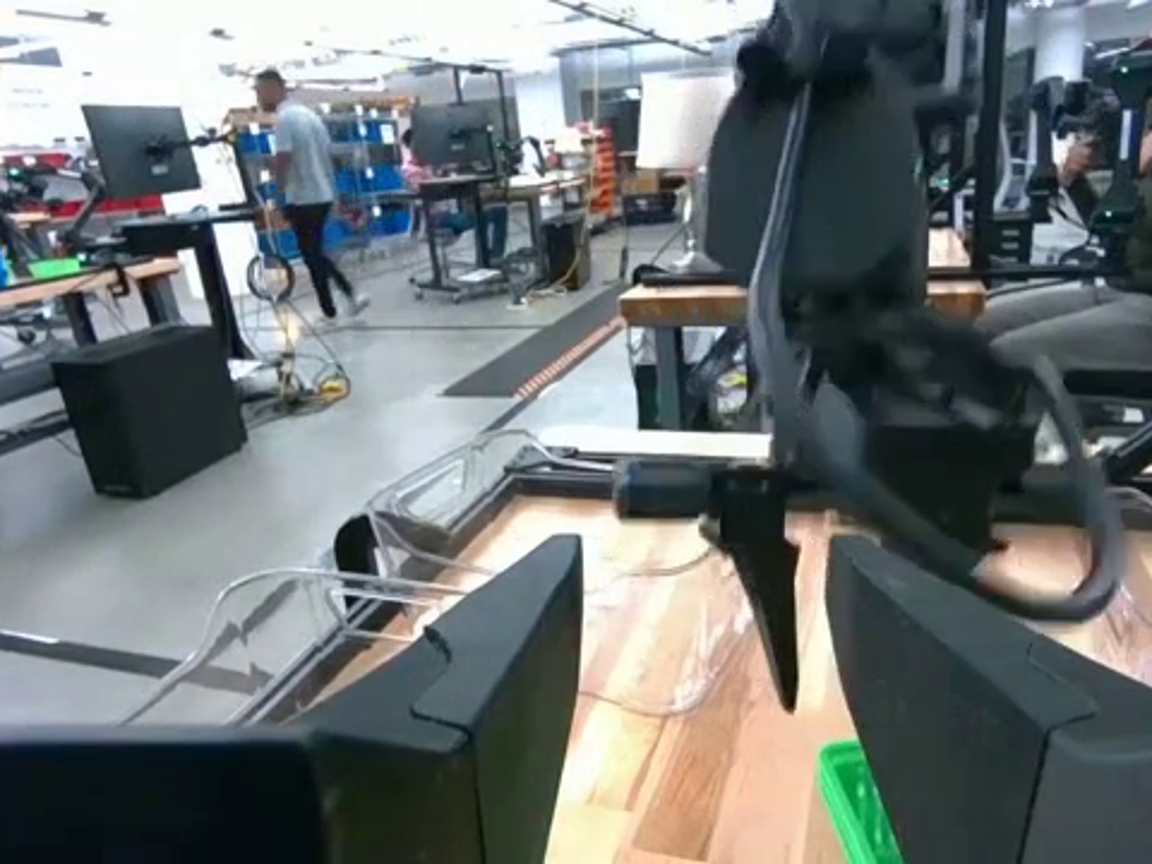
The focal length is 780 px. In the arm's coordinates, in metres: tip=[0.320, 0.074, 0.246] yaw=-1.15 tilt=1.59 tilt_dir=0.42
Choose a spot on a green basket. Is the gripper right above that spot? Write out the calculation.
Green basket: pixel (846, 781)
Going straight down, the gripper lands: below the image
Error right in the image ≈ 0.059 m
Error up in the image ≈ 0.170 m
Image right, in the arm's axes = (cos(yaw), sin(yaw)) = (cos(-1.15), sin(-1.15)) = (0.408, -0.913)
Image up, in the arm's axes = (-sin(yaw), cos(yaw)) = (0.913, 0.408)
Move = error right * image right + error up * image up = 0.059 * (0.408, -0.913) + 0.170 * (0.913, 0.408) = (0.179, 0.015) m
Goal = tip + move = (0.320, 0.074) + (0.179, 0.015) = (0.499, 0.089) m
Length of the move = sqrt(0.179^2 + 0.015^2) = 0.180 m
Lined up (within 0.02 m)? 0.180 >= 0.02, so no
